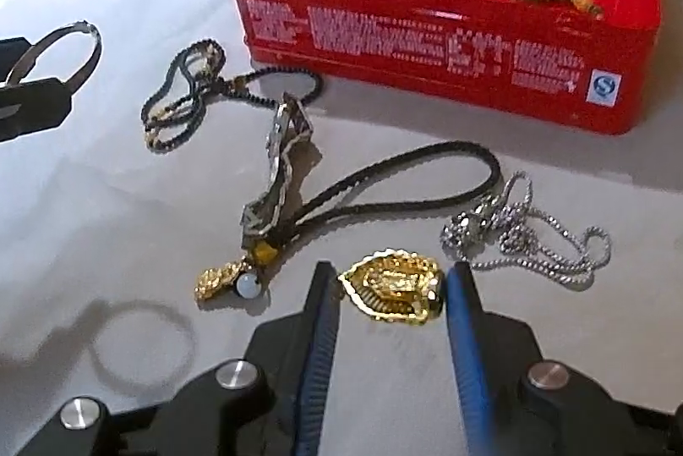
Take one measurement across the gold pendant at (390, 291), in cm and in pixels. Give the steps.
Real size ~ 1.7 cm
Opposite edges: (390, 250), (390, 321)
Apparent size = 321 - 250 = 71 px
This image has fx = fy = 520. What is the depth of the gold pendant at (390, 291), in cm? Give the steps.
Depth = focal length * real size / apparent size = 520 * 1.7 / 71 = 12.5 cm
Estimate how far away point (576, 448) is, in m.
0.06
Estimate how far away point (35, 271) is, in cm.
21.9
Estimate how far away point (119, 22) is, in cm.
39.0
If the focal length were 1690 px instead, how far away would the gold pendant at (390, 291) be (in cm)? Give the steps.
Depth = focal length * real size / apparent size = 1690 * 1.7 / 71 = 40.5 cm
